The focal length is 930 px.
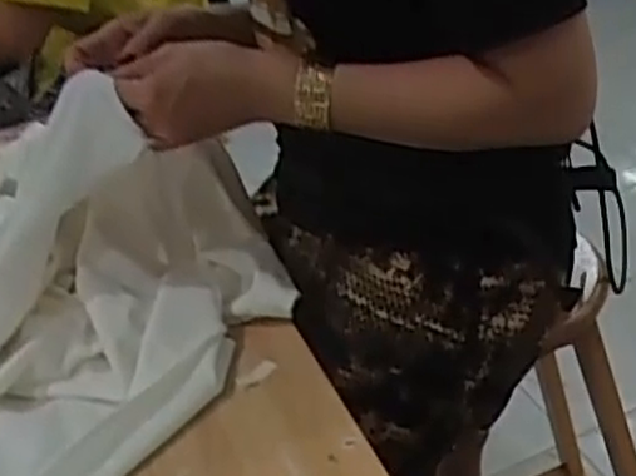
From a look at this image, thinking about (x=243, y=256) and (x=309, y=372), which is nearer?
(x=309, y=372)

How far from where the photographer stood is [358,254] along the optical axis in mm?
782

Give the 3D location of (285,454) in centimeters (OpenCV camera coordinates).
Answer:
(-2.0, 14.0, 61.6)

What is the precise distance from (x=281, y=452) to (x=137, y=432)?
0.097 m

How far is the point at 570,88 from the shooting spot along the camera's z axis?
26.48 inches

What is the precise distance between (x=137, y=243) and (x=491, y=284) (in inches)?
11.19

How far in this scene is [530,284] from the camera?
74.8 centimetres

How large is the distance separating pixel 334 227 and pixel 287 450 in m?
0.238

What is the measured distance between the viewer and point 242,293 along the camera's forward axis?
77.7cm

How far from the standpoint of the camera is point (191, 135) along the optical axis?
2.430 feet

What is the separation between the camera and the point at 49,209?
2.437ft

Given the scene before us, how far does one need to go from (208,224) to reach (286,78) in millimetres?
181

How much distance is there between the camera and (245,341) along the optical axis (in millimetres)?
753

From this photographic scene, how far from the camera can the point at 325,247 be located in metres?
0.806

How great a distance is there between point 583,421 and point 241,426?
3.656ft

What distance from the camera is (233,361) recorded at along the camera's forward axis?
0.731 metres

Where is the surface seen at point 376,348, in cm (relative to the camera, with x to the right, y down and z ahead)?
(4.6, 8.7, 73.7)

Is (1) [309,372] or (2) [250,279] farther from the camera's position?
(2) [250,279]

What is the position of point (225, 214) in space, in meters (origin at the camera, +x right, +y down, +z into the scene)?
(-0.072, -0.017, 0.827)

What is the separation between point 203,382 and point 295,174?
8.74 inches
